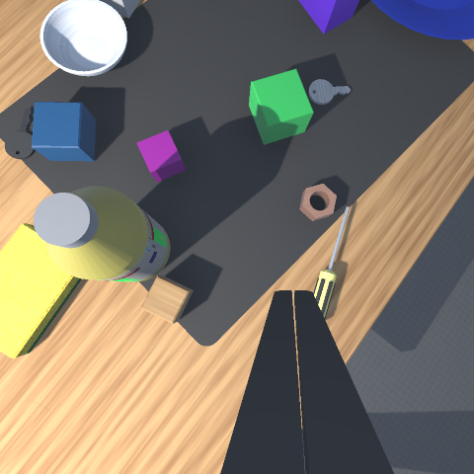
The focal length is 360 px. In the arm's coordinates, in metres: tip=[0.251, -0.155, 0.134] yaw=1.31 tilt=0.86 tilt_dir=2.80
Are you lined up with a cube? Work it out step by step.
Cube: pixel (167, 299)
Where the gripper would land, going straight down: (255, 289)
Error right in the image ≈ -0.081 m
Error up in the image ≈ -0.009 m
Image right, in the arm's axes = (cos(yaw), sin(yaw)) = (cos(1.31), sin(1.31)) = (0.258, 0.966)
Image up, in the arm's axes = (-sin(yaw), cos(yaw)) = (-0.966, 0.258)
Move = error right × image right + error up × image up = -0.081 × (0.258, 0.966) + (-0.009) × (-0.966, 0.258) = (-0.012, -0.081) m
Target = tip + move = (0.251, -0.155) + (-0.012, -0.081) = (0.239, -0.236) m
Length of the move = √((-0.012)² + (-0.081)²) = 0.082 m
Lined up (within 0.02 m)? 0.082 ≥ 0.02, so no
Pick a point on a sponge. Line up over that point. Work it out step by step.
Sponge: pixel (16, 295)
Where the gripper would land, going straight down: (255, 289)
Error right in the image ≈ -0.214 m
Error up in the image ≈ -0.006 m
Image right, in the arm's axes = (cos(yaw), sin(yaw)) = (cos(1.31), sin(1.31)) = (0.258, 0.966)
Image up, in the arm's axes = (-sin(yaw), cos(yaw)) = (-0.966, 0.258)
Move = error right × image right + error up × image up = -0.214 × (0.258, 0.966) + (-0.006) × (-0.966, 0.258) = (-0.049, -0.208) m
Target = tip + move = (0.251, -0.155) + (-0.049, -0.208) = (0.202, -0.363) m
Length of the move = √((-0.049)² + (-0.208)²) = 0.214 m
Lined up before the move (within 0.02 m)? 0.214 ≥ 0.02, so no
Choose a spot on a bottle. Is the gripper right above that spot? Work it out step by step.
Bottle: pixel (101, 235)
Where the gripper would land, going straight down: (255, 289)
Error right in the image ≈ -0.104 m
Error up in the image ≈ 0.033 m
Image right, in the arm's axes = (cos(yaw), sin(yaw)) = (cos(1.31), sin(1.31)) = (0.258, 0.966)
Image up, in the arm's axes = (-sin(yaw), cos(yaw)) = (-0.966, 0.258)
Move = error right × image right + error up × image up = -0.104 × (0.258, 0.966) + 0.033 × (-0.966, 0.258) = (-0.059, -0.092) m
Target = tip + move = (0.251, -0.155) + (-0.059, -0.092) = (0.192, -0.247) m
Length of the move = √((-0.059)² + (-0.092)²) = 0.109 m
Lined up (within 0.02 m)? 0.109 ≥ 0.02, so no
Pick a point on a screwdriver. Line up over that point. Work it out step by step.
Screwdriver: pixel (328, 276)
Where the gripper would land, going straight down: (255, 289)
Error right in the image ≈ 0.070 m
Error up in the image ≈ 0.013 m
Image right, in the arm's axes = (cos(yaw), sin(yaw)) = (cos(1.31), sin(1.31)) = (0.258, 0.966)
Image up, in the arm's axes = (-sin(yaw), cos(yaw)) = (-0.966, 0.258)
Move = error right × image right + error up × image up = 0.070 × (0.258, 0.966) + 0.013 × (-0.966, 0.258) = (0.006, 0.071) m
Target = tip + move = (0.251, -0.155) + (0.006, 0.071) = (0.257, -0.084) m
Length of the move = √(0.006² + 0.071²) = 0.071 m
Lined up before the move (within 0.02 m)? 0.071 ≥ 0.02, so no
